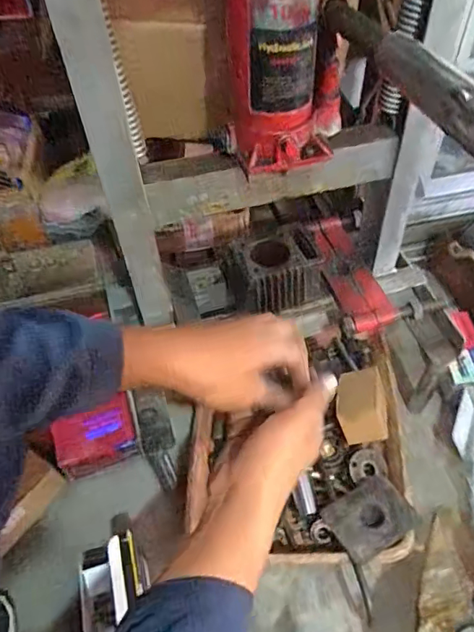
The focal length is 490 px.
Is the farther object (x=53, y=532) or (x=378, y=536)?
(x=53, y=532)

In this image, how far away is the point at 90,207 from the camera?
759 mm

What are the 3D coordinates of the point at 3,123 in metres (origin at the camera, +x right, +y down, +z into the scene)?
(-0.322, -0.272, 0.716)

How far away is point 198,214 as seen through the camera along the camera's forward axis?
1.628 ft

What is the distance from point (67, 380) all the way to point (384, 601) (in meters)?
0.469

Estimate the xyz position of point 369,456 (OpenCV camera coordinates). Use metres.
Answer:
(0.184, 0.191, 0.660)

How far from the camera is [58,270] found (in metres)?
0.743

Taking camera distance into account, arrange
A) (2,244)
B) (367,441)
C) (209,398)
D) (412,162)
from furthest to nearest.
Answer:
(2,244)
(367,441)
(412,162)
(209,398)

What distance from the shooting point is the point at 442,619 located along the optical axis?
22.14 inches

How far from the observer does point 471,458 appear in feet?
2.147

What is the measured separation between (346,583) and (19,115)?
2.494ft

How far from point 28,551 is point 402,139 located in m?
0.675

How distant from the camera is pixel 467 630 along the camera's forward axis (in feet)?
1.811

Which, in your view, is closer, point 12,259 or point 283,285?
point 283,285

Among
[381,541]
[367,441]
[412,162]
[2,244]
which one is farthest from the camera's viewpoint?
[2,244]

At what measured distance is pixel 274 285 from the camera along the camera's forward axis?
22.74 inches

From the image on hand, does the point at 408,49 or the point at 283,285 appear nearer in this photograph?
the point at 408,49

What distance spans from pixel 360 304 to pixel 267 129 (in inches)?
11.49

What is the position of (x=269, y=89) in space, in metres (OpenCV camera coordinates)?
(0.029, -0.189, 0.399)

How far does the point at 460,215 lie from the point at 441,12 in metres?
0.524

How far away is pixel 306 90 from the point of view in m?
0.411

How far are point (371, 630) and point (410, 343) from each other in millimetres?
387

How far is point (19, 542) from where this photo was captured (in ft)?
2.199
